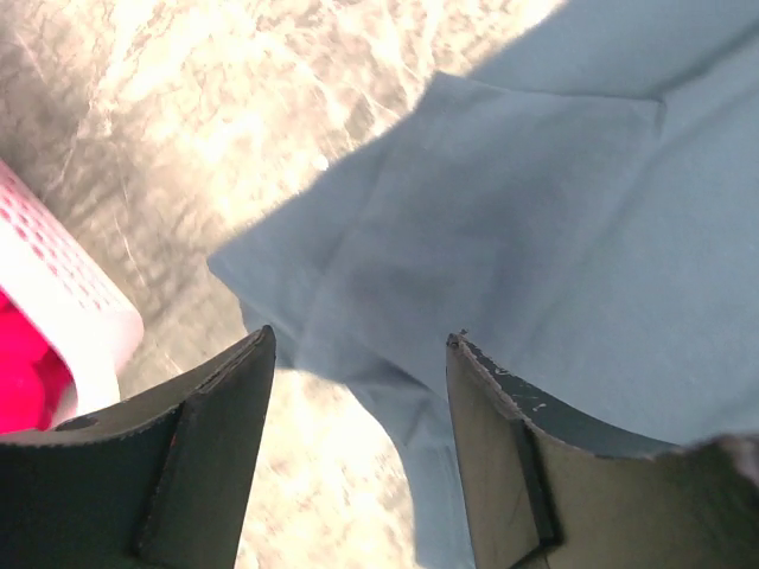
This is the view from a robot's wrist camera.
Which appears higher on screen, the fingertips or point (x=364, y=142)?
Point (x=364, y=142) is higher in the picture.
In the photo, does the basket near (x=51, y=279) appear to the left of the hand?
Yes.
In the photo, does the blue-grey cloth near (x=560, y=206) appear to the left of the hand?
No.
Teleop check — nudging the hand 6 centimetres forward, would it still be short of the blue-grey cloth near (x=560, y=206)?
Yes.
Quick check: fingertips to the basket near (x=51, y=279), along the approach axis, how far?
Around 2.6 centimetres forward.
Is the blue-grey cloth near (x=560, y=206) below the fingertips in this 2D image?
No.
